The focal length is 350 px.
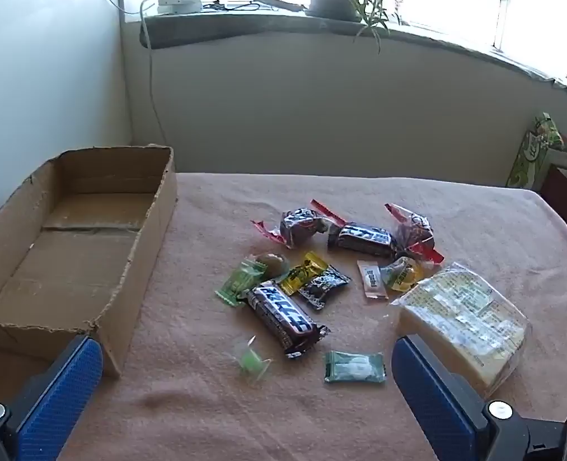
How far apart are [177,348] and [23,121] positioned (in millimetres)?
383

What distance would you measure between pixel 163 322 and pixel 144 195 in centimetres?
19.6

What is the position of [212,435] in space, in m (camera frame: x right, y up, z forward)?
(-0.042, -0.132, 0.190)

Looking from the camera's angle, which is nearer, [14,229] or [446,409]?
[446,409]

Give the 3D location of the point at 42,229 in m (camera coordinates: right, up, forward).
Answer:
(-0.276, 0.002, 0.327)

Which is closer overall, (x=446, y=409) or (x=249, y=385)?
(x=446, y=409)

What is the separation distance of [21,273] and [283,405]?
0.926 feet

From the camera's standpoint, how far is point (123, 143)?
0.77m

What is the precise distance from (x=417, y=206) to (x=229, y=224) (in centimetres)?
24.0

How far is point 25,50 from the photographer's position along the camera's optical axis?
32.6cm

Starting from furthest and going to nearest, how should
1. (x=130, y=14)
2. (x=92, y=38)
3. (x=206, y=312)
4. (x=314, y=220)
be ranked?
1. (x=130, y=14)
2. (x=92, y=38)
3. (x=314, y=220)
4. (x=206, y=312)

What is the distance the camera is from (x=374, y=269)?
0.33 meters

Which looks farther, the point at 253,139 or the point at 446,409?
the point at 253,139

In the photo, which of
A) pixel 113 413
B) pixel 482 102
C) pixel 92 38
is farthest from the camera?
pixel 482 102

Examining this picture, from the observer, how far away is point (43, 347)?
182 millimetres

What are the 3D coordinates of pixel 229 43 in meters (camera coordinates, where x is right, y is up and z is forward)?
(-0.113, 0.429, 0.699)

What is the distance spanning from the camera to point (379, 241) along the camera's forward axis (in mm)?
339

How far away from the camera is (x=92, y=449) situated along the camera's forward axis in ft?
0.54

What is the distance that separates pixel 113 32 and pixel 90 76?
0.16 meters

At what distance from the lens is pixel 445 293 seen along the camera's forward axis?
26.7cm

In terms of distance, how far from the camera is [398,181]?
47.2 centimetres

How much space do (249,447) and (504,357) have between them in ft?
0.64

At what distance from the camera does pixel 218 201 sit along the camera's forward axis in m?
0.40
